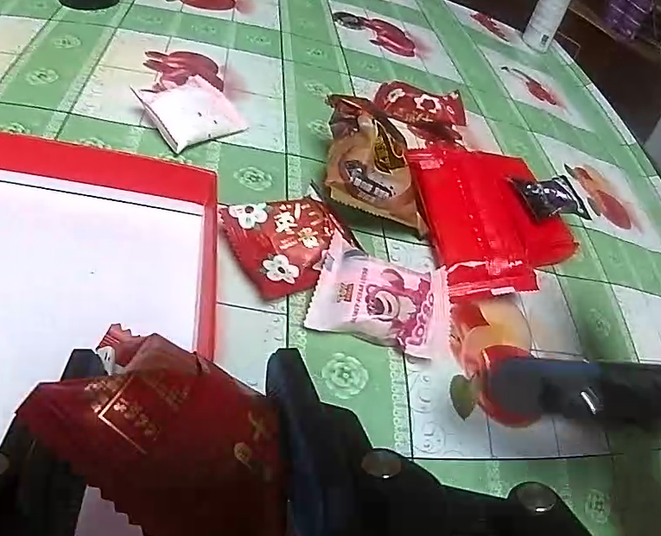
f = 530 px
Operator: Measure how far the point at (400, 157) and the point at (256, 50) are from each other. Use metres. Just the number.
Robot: 0.188
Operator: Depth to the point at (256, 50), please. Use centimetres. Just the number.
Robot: 42.4
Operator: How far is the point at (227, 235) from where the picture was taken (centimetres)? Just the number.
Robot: 25.9
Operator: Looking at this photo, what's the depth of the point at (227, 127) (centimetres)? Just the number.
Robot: 32.8
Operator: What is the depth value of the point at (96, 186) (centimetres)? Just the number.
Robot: 25.1
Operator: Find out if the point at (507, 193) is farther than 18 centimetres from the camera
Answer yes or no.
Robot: yes
